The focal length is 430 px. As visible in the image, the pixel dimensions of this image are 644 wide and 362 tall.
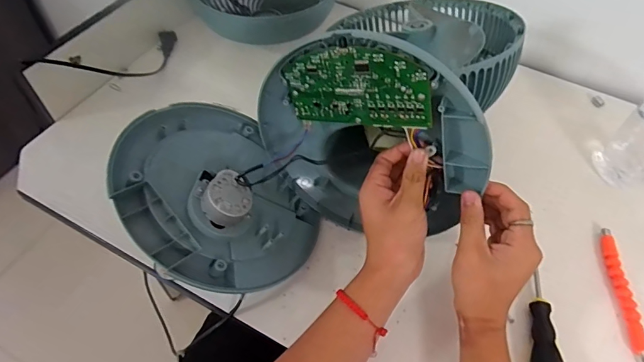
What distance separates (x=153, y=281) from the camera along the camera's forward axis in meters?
1.133

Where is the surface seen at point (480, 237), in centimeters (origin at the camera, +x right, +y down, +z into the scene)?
(15.1, 5.3, 40.3)

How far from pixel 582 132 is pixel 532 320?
33.7cm

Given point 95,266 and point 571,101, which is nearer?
point 571,101

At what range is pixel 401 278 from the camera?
403mm

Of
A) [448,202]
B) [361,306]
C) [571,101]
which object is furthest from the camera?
[571,101]

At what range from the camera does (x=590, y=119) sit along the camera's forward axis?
659 mm

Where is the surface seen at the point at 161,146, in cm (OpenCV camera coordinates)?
(-18.0, -3.9, 48.0)

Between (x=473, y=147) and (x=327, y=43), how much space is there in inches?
6.60

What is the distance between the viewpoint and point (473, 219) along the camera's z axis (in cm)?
41.0

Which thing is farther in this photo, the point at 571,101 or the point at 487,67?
the point at 571,101

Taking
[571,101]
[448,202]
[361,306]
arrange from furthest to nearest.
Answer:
[571,101] > [448,202] > [361,306]

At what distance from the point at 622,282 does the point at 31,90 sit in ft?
2.569

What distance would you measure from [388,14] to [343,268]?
1.282 ft

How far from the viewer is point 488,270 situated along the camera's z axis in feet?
1.300

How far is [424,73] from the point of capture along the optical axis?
362 mm

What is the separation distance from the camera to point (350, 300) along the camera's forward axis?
0.399 m

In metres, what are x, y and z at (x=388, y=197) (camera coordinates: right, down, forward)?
(0.066, 0.016, 0.420)

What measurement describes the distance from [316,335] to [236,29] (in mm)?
506

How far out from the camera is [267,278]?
457 mm

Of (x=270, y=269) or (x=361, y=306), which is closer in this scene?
(x=361, y=306)

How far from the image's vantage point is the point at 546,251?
52.0 cm

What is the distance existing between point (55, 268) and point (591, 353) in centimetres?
142.5
